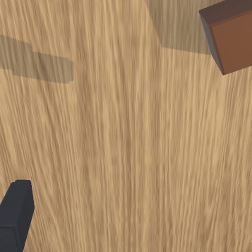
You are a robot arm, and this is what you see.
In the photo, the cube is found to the right of the gripper.
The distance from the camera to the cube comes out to 0.162 m.
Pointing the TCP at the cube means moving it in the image up.
